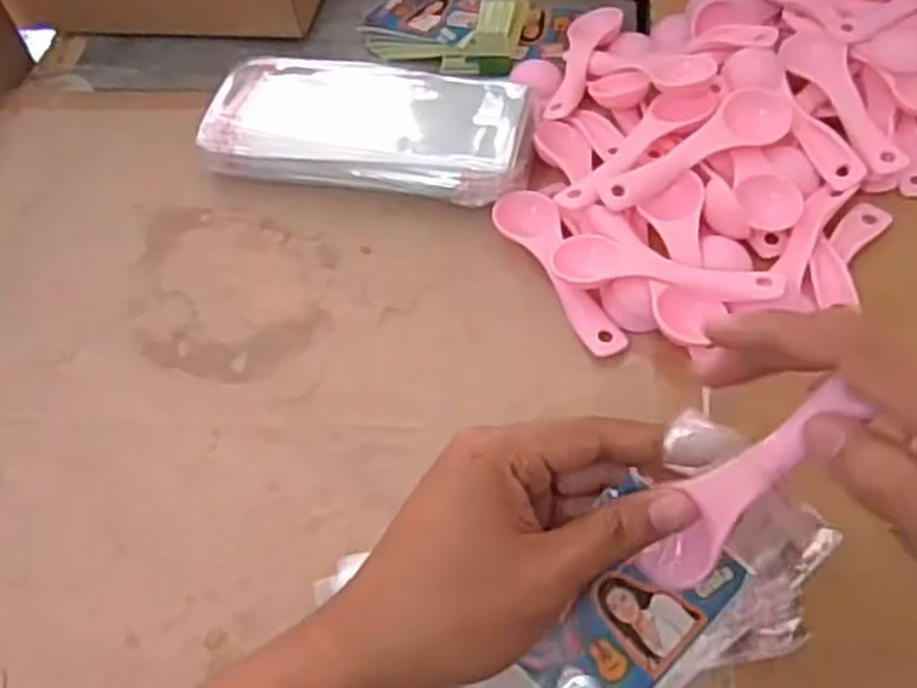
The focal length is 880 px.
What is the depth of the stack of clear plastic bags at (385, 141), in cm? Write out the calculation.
Edges: (208, 107), (532, 150)
True size parallel to the image plane ≈ 19.7 cm
Apparent size = sqrt((532 - 208)^2 + (150 - 107)^2) = 327 px
Depth = focal length * true size / apparent size = 880 * 19.7 / 327 = 53.0 cm
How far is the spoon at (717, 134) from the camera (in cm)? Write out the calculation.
Edges: (599, 190), (790, 102)
True size parallel to the image plane ≈ 11.3 cm
Apparent size = sqrt((790 - 599)^2 + (190 - 102)^2) = 210 px
Depth = focal length * true size / apparent size = 880 * 11.3 / 210 = 47.4 cm
